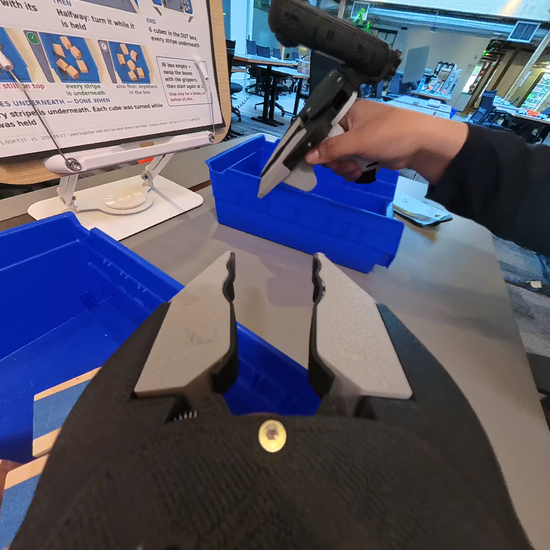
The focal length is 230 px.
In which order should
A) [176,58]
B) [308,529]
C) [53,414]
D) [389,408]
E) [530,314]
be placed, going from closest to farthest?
[308,529] → [389,408] → [53,414] → [176,58] → [530,314]

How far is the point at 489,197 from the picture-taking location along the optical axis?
0.245 m

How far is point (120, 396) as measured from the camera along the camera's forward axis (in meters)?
0.061

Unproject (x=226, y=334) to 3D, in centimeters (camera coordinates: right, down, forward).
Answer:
(-1.7, 2.0, 7.9)

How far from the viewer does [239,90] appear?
3638 millimetres

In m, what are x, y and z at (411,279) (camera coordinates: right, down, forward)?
(0.218, 0.007, 0.368)

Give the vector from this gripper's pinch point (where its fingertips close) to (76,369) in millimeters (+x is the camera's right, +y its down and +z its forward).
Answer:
(-176, 99, 52)

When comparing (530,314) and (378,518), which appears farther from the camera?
(530,314)

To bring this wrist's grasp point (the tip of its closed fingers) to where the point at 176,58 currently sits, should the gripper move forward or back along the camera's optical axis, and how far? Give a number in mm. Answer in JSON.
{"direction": "forward", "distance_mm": 134}

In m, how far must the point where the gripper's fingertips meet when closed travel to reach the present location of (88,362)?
0.203

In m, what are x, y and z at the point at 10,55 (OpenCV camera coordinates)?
(-0.210, -0.174, 0.183)

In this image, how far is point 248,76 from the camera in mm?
4848

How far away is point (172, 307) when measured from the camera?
0.090m

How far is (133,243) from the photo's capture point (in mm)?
336

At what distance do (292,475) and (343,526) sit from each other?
1.0cm

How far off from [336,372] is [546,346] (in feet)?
6.588

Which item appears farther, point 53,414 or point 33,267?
point 33,267

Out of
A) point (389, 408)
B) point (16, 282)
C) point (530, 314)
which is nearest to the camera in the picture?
point (389, 408)

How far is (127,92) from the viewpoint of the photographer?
25.4 centimetres

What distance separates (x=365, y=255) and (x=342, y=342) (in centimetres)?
29.0

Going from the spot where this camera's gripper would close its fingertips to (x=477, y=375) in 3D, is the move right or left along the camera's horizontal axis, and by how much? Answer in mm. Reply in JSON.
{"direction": "right", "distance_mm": 229}

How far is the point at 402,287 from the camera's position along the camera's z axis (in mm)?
351

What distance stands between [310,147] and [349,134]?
44 millimetres

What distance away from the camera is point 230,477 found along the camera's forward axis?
44mm

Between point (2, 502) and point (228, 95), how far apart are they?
1.592ft

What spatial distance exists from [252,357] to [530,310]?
86.03 inches

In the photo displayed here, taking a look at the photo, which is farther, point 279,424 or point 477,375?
point 477,375
